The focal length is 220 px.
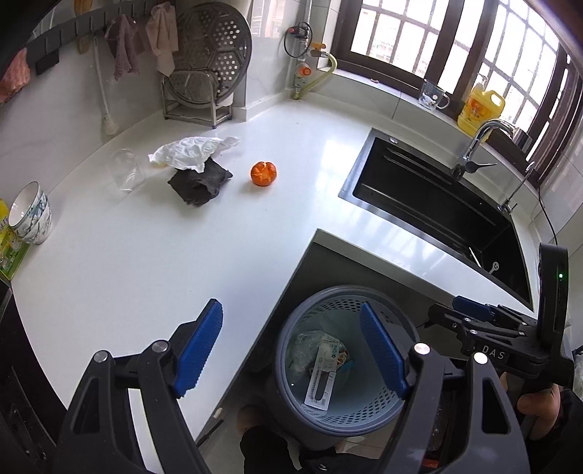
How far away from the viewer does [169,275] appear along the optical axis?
27.8 centimetres

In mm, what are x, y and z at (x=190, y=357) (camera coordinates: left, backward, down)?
(40, -73, 44)

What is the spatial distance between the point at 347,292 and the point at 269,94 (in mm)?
641

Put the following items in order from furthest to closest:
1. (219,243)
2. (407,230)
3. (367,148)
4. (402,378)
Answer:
(367,148), (407,230), (219,243), (402,378)

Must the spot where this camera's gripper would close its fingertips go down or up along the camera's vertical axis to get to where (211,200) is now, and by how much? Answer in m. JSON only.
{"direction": "up", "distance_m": 0.111}

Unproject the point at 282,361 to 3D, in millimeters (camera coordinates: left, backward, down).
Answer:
(14, -295, 173)

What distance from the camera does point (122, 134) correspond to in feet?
1.421

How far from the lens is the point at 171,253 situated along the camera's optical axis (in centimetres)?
29.8

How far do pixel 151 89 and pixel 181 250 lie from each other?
54.5 cm

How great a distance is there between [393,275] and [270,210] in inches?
9.48

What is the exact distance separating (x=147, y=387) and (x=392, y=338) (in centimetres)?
9.6

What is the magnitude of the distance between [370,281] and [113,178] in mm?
617

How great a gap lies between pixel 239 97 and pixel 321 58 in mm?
386

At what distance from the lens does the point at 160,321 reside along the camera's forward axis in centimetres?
24.0

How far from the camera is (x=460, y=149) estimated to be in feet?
1.930

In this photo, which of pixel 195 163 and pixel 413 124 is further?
pixel 413 124

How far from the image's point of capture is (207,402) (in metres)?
0.195

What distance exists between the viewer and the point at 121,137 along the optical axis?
0.434m

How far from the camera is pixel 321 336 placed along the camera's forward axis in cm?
54.1

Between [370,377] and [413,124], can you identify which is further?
[413,124]

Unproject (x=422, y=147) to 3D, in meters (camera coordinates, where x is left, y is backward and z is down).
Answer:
(-0.473, -0.650, -0.349)

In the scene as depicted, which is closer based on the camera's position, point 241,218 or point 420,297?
point 241,218

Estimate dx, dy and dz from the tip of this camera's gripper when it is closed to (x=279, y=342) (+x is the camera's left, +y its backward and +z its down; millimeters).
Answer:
(17, -181, 112)

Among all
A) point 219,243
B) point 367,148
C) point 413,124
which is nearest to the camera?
point 219,243

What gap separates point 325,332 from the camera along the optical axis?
54.7 centimetres

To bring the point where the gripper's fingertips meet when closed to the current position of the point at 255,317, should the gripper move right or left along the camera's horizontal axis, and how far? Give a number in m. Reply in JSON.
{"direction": "left", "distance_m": 0.044}

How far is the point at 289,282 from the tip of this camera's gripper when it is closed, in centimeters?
17.4
